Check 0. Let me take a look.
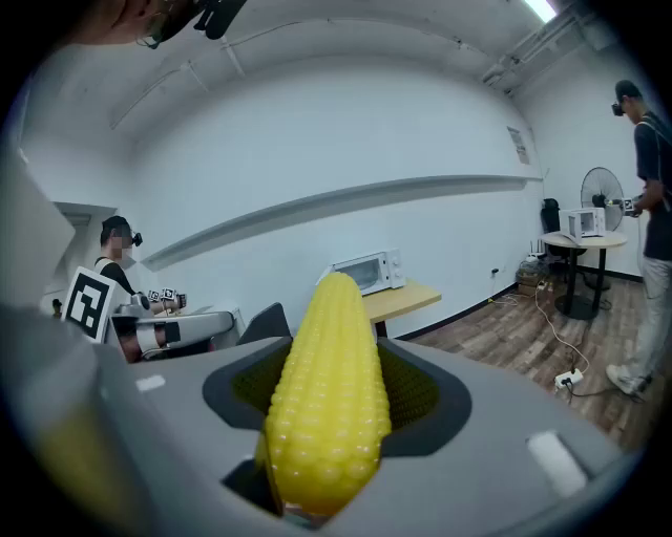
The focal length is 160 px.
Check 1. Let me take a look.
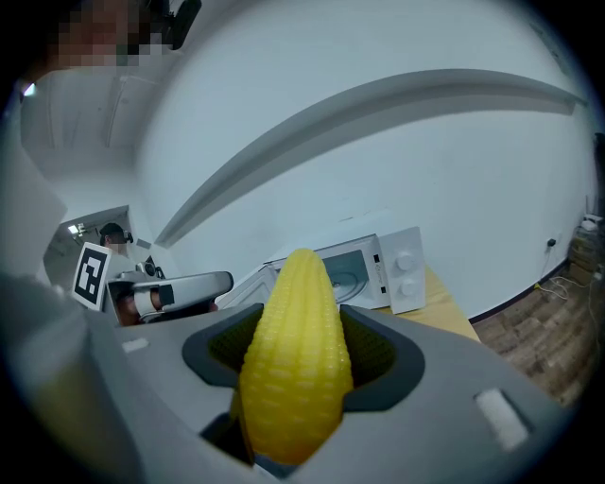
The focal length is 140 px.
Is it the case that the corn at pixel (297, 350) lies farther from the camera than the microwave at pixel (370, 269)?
No.
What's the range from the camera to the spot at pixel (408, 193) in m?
0.54 m.
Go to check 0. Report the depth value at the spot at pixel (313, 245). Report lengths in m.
1.29 m.
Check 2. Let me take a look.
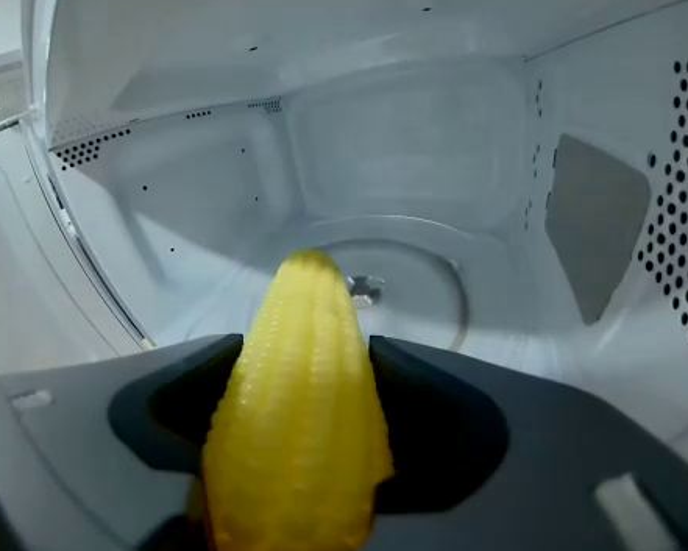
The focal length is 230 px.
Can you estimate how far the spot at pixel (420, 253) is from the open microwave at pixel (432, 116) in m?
0.14 m.
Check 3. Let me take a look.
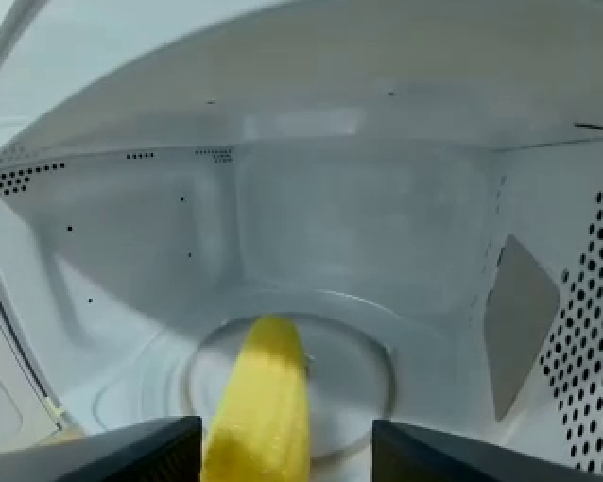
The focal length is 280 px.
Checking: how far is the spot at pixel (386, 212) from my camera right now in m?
0.29 m.
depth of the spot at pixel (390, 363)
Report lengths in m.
0.22 m.
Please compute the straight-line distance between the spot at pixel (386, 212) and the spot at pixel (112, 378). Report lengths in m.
0.30 m.
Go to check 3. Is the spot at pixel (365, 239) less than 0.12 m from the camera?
No.
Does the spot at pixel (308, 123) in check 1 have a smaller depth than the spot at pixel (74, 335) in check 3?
No.
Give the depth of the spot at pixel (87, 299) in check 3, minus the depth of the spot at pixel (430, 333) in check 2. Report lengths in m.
0.03 m.
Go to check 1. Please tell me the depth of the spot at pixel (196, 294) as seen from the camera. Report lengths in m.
0.12 m.
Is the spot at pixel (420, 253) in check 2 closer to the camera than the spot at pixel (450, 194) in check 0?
Yes.
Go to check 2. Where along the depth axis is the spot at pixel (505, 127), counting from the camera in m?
0.18 m.
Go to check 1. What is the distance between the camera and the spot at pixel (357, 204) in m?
0.64 m.
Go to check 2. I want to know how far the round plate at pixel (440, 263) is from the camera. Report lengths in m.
0.22 m.
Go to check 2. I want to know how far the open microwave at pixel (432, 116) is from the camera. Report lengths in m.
0.21 m.
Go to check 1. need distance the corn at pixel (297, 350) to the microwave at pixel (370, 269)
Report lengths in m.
0.34 m.
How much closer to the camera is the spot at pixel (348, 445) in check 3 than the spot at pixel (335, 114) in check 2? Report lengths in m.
0.09 m.
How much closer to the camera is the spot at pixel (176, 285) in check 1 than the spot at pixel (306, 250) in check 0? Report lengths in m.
1.19 m.
